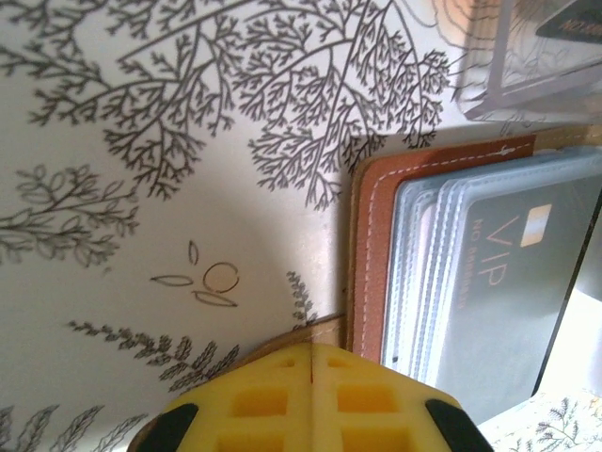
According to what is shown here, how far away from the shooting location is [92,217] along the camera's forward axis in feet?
0.20

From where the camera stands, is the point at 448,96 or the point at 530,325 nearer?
the point at 448,96

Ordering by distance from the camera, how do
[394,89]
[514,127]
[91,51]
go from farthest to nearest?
[514,127] → [394,89] → [91,51]

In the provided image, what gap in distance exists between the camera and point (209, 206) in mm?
69

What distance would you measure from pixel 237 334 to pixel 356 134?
0.169 feet

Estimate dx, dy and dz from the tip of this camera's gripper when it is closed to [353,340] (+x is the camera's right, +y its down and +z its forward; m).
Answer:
(0.011, -0.004, 0.003)

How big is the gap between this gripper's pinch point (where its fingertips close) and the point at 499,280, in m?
0.06

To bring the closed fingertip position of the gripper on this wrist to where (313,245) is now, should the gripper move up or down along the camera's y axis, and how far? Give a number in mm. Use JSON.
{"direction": "up", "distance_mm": 30}

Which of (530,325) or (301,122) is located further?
(530,325)

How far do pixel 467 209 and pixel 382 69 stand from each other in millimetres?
39

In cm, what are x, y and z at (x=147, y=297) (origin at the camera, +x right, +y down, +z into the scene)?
(-3.0, 1.4, 7.1)

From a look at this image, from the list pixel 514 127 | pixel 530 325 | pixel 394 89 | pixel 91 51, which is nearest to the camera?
pixel 91 51

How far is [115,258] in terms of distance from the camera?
65 mm

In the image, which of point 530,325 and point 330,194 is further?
point 530,325

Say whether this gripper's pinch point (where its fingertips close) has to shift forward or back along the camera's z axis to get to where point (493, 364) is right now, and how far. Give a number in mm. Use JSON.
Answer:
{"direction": "forward", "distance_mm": 28}

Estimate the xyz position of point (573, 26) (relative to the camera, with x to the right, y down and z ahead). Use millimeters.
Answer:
(68, -50, 92)

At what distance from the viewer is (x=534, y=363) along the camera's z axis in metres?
0.14

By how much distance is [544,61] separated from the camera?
9.4cm

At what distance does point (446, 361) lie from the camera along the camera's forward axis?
11.0 centimetres

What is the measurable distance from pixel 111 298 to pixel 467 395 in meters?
0.12

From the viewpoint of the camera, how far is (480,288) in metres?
0.10

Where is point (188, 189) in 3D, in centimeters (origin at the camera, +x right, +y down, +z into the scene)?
(-2.1, -0.7, 6.6)

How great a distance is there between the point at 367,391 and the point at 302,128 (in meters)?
0.05

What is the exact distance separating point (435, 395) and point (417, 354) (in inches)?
1.62

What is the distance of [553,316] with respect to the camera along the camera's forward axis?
0.13 meters

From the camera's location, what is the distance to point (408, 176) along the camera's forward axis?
0.08 m
